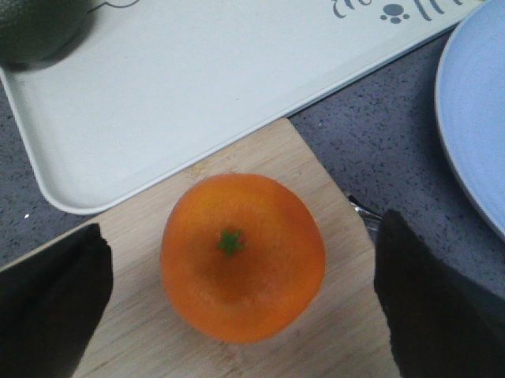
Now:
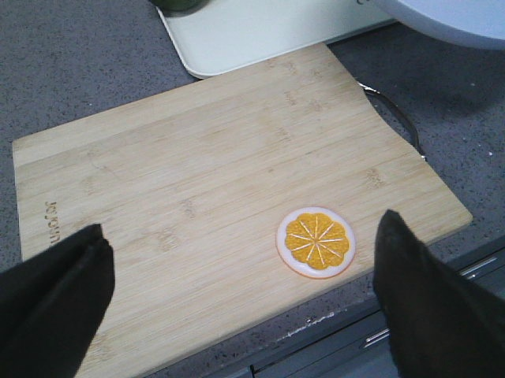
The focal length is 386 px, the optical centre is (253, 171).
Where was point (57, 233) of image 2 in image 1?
out of view
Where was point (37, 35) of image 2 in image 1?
out of view
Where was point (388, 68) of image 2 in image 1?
[397, 152]
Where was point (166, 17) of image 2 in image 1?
[16, 71]
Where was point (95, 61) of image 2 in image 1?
out of view
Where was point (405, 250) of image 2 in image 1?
on the gripper
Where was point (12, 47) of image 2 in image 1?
out of view
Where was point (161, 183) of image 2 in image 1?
out of view
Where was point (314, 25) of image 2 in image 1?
[267, 69]
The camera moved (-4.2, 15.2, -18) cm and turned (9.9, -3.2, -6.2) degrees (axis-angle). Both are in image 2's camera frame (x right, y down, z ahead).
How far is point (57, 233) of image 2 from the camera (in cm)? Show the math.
In image 1: out of view, so can't triangulate
Depth by eye ≈ 30.8 cm
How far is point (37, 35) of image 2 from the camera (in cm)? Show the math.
In image 1: out of view, so can't triangulate
Depth by eye ≈ 48.3 cm
